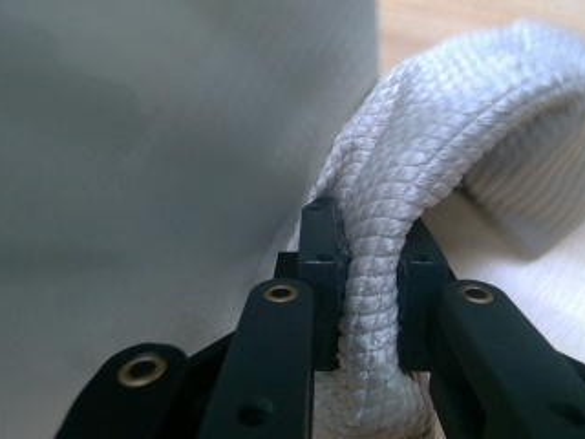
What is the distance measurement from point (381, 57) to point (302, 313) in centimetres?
13.2

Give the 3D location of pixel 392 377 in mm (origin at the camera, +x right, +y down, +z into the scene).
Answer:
(20, 31, 77)

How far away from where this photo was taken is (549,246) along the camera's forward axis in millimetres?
114

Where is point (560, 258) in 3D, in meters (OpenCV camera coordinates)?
(0.082, 0.012, 0.115)

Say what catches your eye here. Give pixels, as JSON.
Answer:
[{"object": "white woven strap", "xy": [448, 174]}]

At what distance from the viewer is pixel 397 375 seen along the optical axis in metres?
0.077

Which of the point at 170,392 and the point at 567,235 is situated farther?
the point at 567,235

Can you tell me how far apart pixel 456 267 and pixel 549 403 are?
7.9cm

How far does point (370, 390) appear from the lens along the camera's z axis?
3.02 inches

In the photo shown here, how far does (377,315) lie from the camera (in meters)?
0.076

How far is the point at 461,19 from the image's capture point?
16.0cm

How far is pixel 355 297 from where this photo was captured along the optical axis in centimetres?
7.7

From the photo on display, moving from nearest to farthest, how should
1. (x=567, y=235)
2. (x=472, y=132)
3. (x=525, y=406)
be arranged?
(x=525, y=406), (x=472, y=132), (x=567, y=235)

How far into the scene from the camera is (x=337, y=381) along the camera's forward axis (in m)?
0.079

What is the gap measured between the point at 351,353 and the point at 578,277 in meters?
0.082

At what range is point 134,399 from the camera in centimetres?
5.2

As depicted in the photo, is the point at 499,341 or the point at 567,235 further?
the point at 567,235

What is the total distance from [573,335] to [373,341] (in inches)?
2.81
